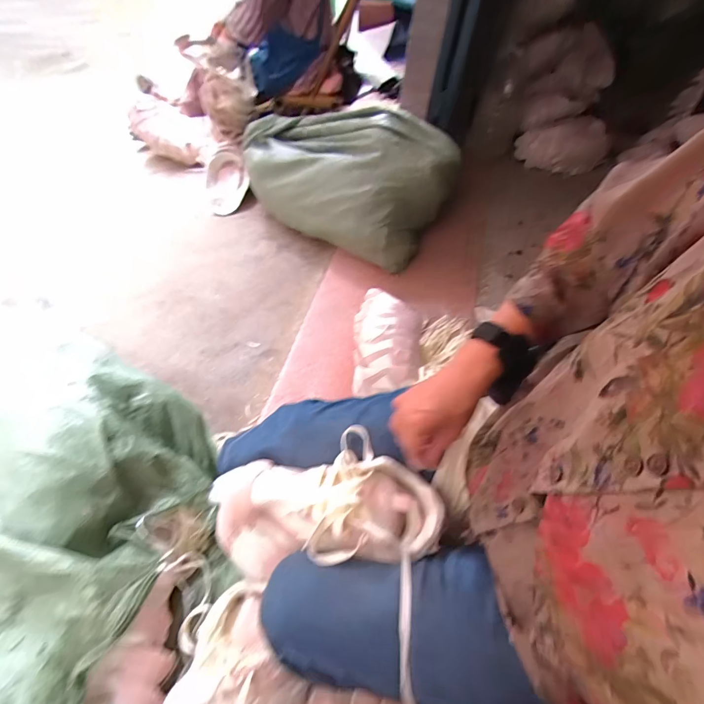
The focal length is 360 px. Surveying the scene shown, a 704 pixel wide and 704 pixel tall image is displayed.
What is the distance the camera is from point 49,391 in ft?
2.084

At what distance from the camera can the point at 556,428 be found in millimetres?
308

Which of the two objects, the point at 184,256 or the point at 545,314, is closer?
the point at 545,314

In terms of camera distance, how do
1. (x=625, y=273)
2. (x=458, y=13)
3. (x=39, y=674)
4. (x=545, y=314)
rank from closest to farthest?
(x=625, y=273), (x=545, y=314), (x=39, y=674), (x=458, y=13)

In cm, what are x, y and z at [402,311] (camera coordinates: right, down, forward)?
(13.2, -10.6, 96.1)

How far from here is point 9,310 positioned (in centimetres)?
114.0

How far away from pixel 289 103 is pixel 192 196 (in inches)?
23.29

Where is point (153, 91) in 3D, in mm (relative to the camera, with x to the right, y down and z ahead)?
(-974, -1276, 1786)

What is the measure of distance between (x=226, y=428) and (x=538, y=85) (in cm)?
230.5

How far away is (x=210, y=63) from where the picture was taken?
4.468 feet

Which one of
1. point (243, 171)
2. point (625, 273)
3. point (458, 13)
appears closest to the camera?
point (625, 273)

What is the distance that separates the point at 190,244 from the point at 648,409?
145.3cm

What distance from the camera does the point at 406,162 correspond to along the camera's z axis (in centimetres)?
112.5

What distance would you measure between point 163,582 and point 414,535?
49.7cm

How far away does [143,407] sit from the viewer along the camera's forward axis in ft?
2.359

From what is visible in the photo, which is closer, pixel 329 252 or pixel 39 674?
pixel 39 674

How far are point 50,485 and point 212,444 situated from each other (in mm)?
290

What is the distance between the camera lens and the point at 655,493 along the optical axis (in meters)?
0.197

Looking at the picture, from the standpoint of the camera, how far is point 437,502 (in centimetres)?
41.0

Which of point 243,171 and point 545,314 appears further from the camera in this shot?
point 243,171

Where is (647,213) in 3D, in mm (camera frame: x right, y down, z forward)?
(228, -107, 282)

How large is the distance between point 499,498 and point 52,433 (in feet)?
2.206

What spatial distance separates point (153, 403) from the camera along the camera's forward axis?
730 mm
